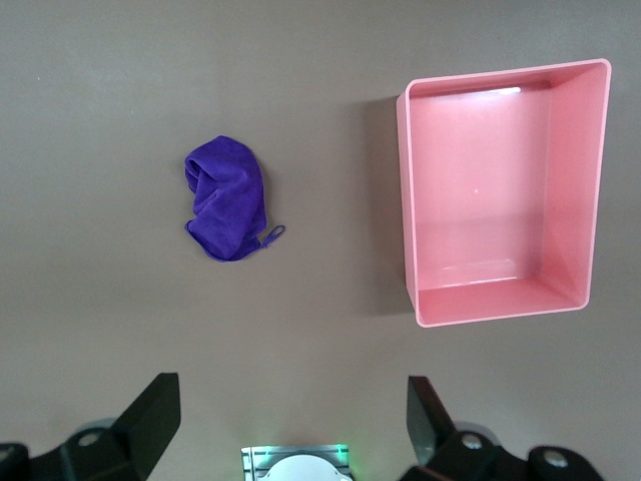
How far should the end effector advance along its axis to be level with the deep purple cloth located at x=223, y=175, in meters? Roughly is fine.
0.37 m
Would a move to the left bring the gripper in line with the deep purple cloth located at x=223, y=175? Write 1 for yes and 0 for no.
1
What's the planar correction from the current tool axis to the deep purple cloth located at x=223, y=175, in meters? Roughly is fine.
left 0.12 m, up 0.11 m
